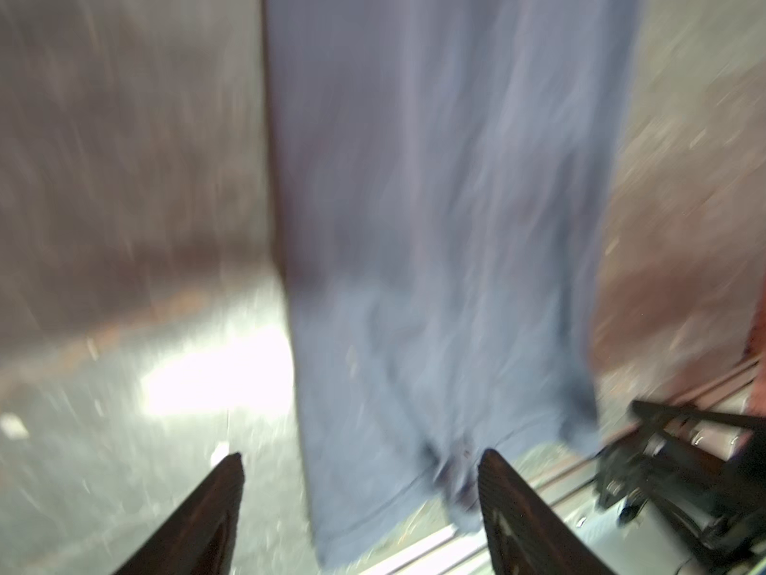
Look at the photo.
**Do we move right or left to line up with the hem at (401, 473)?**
right

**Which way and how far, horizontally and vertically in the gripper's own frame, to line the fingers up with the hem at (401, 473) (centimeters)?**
right: 2.9 centimeters / down: 11.4 centimeters

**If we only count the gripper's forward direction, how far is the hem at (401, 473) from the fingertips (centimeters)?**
7.8 centimeters

